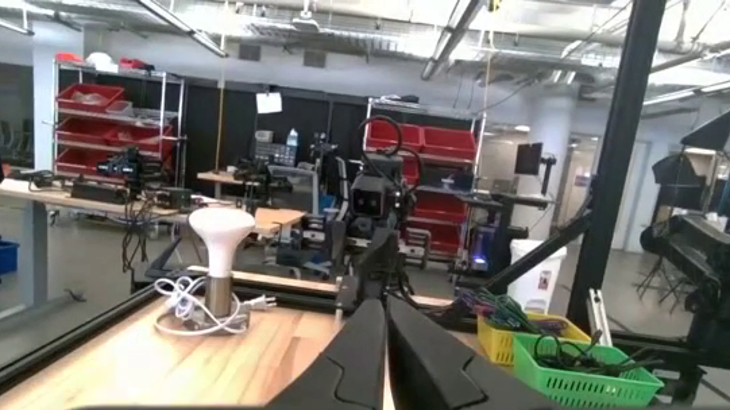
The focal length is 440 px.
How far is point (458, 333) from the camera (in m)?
0.758
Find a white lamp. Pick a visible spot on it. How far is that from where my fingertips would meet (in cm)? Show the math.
Where the fingertips would meet: at (388, 323), depth: about 11.0 cm
White lamp: at (223, 224), depth: about 61.5 cm
Ahead = object depth - fingertip depth = 61.5 - 11.0 = 50.5 cm
Right of the fingertips: about -18.5 cm
Down from the fingertips: about -5.0 cm
Total distance = sqrt(ahead^2 + right^2 + down^2) = sqrt(50.5^2 + (-18.5)^2 + (-5.0)^2) = 54.0 cm
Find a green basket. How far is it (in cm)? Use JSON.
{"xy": [579, 390], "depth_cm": 52.1}
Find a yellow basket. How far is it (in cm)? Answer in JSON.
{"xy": [495, 339], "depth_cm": 63.8}
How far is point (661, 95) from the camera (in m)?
4.630
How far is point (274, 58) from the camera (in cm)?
473.1
